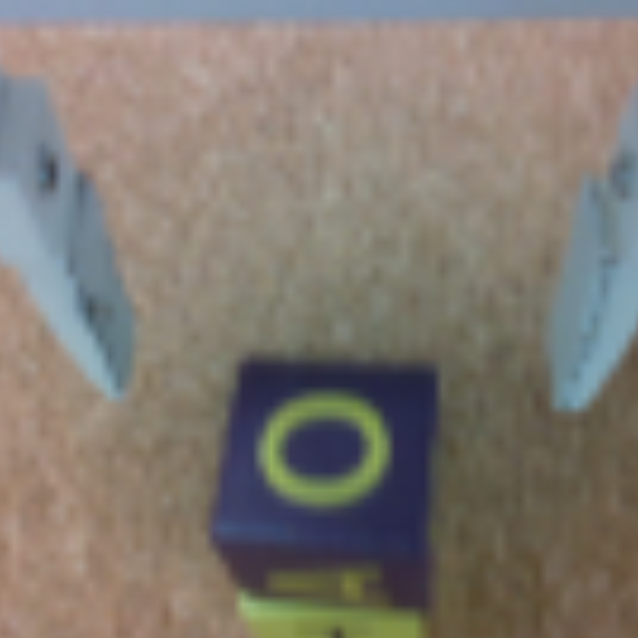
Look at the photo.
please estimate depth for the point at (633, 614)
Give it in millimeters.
Approx. 213 millimeters.

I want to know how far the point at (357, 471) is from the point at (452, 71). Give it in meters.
Approx. 0.169 meters.

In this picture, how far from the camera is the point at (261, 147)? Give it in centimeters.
Approx. 28.9 centimeters.

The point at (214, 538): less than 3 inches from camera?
Nope.

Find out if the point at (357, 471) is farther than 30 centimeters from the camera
Nope.

